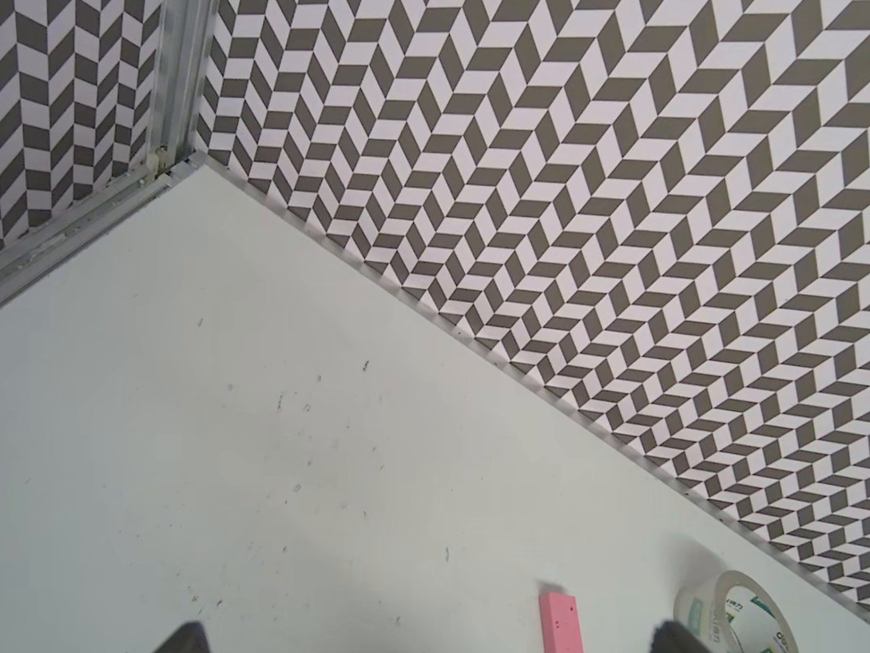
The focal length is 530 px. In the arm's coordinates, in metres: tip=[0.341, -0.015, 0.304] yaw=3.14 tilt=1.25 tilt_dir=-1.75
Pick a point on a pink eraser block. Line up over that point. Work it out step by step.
Pink eraser block: pixel (563, 638)
Where the gripper would land: below the picture
Gap right in the picture ≈ 0.281 m
Gap up in the picture ≈ 0.100 m
Picture right, in the arm's axes = (cos(yaw), sin(yaw)) = (cos(3.14), sin(3.14)) = (-1.000, 0.002)
Picture up, in the arm's axes = (-sin(yaw), cos(yaw)) = (-0.002, -1.000)
Move = gap right × picture right + gap up × picture up = 0.281 × (-1.000, 0.002) + 0.100 × (-0.002, -1.000) = (-0.281, -0.099) m
Goal = tip + move = (0.341, -0.015) + (-0.281, -0.099) = (0.060, -0.114) m
Length of the move = √((-0.281)² + (-0.099)²) = 0.298 m
Lined up already (within 0.02 m)? 0.298 ≥ 0.02, so no
